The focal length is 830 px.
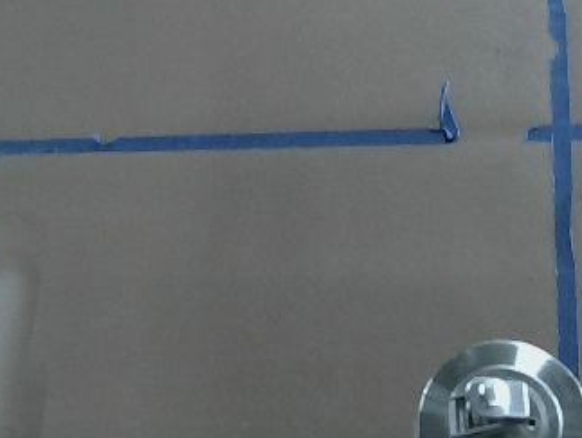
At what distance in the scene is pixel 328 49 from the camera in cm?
49.3

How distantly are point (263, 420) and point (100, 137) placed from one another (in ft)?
0.648

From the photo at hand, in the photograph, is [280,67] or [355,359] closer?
[355,359]

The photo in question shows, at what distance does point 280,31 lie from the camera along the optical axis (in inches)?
19.86

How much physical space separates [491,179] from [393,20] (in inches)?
4.59

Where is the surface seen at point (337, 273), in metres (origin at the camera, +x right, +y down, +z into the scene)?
(0.025, 0.029, 0.443)

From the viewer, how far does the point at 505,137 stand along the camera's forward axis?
449 millimetres

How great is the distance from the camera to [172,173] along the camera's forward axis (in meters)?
0.486

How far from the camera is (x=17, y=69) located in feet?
1.761

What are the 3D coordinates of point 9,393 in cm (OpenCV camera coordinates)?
(-15.1, 9.4, 45.9)

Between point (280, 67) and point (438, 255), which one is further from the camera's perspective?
point (280, 67)

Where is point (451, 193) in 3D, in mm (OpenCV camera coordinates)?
(86, -14, 444)

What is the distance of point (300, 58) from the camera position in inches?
19.48

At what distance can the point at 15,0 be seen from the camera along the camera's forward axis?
1.826 feet

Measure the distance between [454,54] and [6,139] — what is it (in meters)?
0.273

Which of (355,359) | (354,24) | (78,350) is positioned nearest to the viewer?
(355,359)

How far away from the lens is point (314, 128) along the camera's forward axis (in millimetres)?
476

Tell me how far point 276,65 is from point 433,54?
0.303 feet

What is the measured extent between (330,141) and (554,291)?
0.487ft

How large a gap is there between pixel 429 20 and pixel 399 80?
42 millimetres

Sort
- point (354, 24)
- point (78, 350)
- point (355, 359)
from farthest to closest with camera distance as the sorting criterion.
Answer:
point (354, 24) > point (78, 350) > point (355, 359)

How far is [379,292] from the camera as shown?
1.422 ft

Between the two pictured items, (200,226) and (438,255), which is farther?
(200,226)
